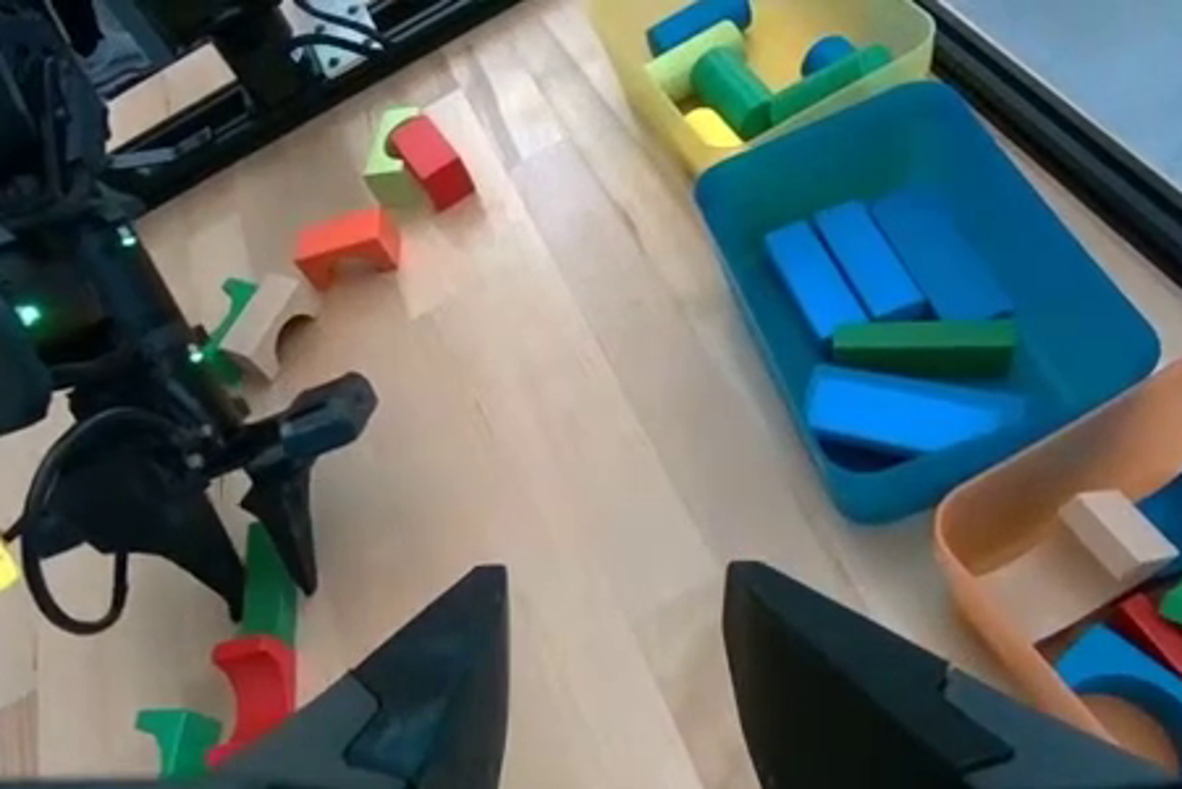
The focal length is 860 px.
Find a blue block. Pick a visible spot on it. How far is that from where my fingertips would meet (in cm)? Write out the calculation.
Where the fingertips would meet: at (614, 611), depth: about 10.9 cm
Blue block: at (950, 273), depth: about 39.9 cm
Ahead = object depth - fingertip depth = 39.9 - 10.9 = 29.0 cm
Right of the fingertips: about 18.6 cm
Down from the fingertips: about -10.9 cm
Total distance = sqrt(ahead^2 + right^2 + down^2) = sqrt(29.0^2 + 18.6^2 + (-10.9)^2) = 36.1 cm
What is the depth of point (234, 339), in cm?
52.7
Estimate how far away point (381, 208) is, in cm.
54.2
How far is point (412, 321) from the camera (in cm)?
52.6
